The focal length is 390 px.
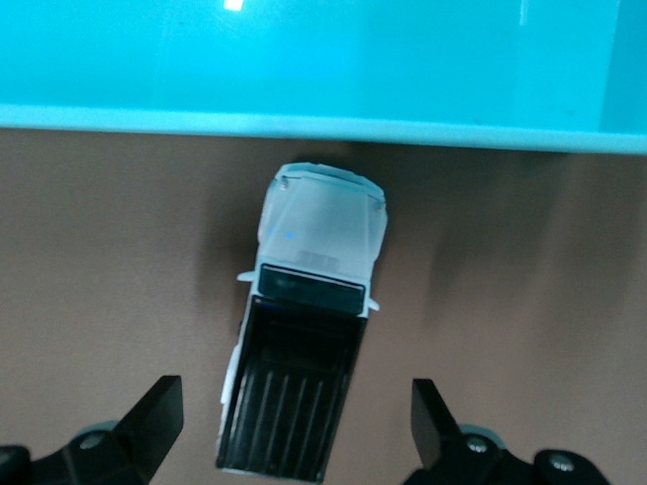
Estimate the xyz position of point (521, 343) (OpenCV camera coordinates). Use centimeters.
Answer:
(10.4, 5.3, 20.7)

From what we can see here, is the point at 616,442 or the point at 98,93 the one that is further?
the point at 616,442

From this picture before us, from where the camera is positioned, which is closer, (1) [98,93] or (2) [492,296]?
(1) [98,93]

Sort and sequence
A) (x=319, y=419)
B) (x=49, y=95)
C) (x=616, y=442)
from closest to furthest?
(x=319, y=419) → (x=49, y=95) → (x=616, y=442)

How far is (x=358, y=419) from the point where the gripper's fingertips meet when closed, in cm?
6.3

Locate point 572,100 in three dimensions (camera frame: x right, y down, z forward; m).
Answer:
(0.120, -0.070, 0.188)

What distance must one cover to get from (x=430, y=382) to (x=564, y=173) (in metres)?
0.130

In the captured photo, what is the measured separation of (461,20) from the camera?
179mm

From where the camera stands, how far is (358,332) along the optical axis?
0.459ft

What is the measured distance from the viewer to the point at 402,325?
0.201 meters

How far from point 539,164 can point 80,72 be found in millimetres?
219

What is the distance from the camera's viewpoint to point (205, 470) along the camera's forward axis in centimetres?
20.8

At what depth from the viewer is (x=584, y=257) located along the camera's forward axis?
0.202m

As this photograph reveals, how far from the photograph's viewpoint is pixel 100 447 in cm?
10.4

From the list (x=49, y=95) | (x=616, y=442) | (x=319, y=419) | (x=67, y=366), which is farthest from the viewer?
(x=616, y=442)

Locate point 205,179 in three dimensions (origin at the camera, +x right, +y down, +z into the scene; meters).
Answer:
(-0.057, -0.031, 0.184)

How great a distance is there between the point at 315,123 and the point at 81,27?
121 mm

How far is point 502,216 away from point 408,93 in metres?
0.077

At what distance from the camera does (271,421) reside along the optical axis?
0.465 feet

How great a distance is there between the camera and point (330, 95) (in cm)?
18.1

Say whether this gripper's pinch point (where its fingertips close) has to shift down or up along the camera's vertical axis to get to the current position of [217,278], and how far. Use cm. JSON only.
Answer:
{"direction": "up", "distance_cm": 4.3}

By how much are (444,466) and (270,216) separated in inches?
3.89

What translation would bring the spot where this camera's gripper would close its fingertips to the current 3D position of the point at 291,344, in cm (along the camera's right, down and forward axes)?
(-0.1, -2.4, -2.5)

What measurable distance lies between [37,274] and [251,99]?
13.2 cm

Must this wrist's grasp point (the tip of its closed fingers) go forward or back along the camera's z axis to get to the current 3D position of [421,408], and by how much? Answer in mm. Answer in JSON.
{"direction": "back", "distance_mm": 32}

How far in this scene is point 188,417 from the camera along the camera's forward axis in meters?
0.202

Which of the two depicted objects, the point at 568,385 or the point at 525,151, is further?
the point at 568,385
